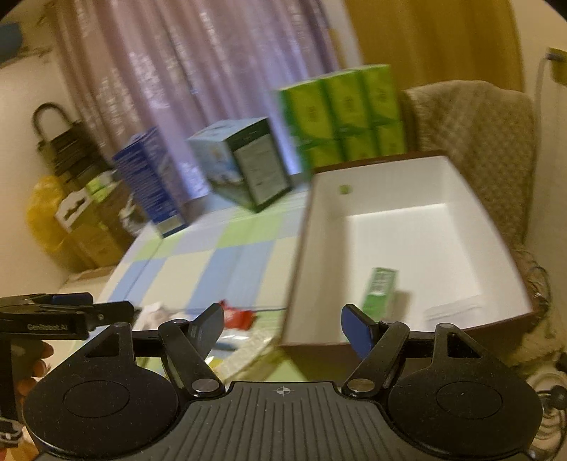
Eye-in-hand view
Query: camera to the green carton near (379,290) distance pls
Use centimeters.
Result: The green carton near (379,290) sits about 30.3 cm away.
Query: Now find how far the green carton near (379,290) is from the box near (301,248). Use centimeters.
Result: About 10.8 cm apart.
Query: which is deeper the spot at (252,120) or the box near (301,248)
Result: The spot at (252,120) is the farther one.
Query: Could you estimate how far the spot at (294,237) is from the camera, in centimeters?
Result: The spot at (294,237) sits about 53.1 cm away.
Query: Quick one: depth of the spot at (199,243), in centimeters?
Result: 63.1 cm or so.
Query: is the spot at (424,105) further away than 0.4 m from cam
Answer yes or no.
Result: yes
